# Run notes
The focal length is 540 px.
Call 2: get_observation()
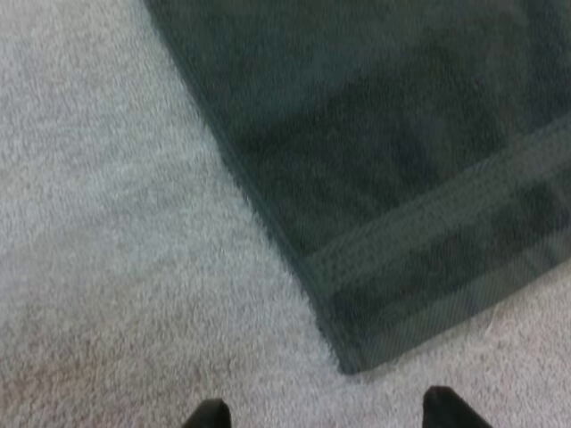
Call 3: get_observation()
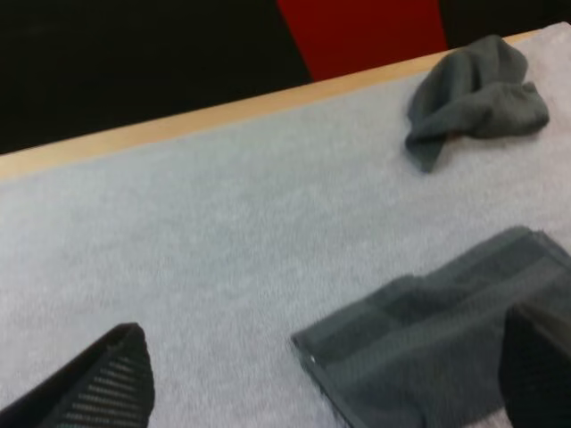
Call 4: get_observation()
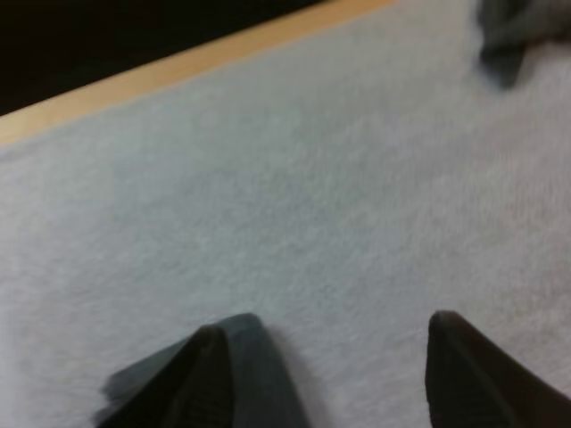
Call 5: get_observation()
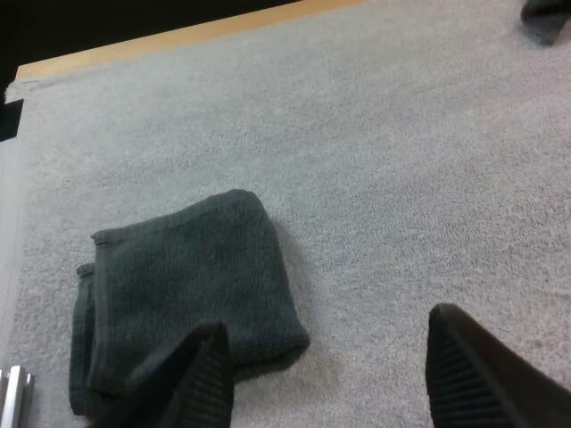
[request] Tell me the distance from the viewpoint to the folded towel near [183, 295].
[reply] 14 inches
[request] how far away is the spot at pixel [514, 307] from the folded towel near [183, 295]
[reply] 9 inches
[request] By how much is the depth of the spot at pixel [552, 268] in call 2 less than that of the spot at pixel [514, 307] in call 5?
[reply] 2 inches
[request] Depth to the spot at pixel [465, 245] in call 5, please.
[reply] 16 inches
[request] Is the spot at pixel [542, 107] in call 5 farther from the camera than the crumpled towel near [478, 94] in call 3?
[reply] no
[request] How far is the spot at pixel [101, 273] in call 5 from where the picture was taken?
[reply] 15 inches
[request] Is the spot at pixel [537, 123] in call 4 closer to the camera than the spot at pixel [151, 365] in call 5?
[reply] no
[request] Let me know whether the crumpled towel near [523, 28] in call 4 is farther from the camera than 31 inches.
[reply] no
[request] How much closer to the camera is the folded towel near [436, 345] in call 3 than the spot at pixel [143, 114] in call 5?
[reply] 4 inches
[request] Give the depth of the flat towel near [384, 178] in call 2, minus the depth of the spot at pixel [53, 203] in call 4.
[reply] -9 inches
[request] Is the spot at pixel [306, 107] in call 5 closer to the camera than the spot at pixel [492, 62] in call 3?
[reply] yes
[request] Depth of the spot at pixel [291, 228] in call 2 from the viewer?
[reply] 12 inches
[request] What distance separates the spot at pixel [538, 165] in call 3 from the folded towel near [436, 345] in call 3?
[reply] 12 inches
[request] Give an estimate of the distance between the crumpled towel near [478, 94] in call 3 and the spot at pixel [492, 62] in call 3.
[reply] 3 inches
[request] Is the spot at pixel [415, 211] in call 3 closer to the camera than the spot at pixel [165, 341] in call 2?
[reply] no
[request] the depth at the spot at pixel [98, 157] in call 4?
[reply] 23 inches
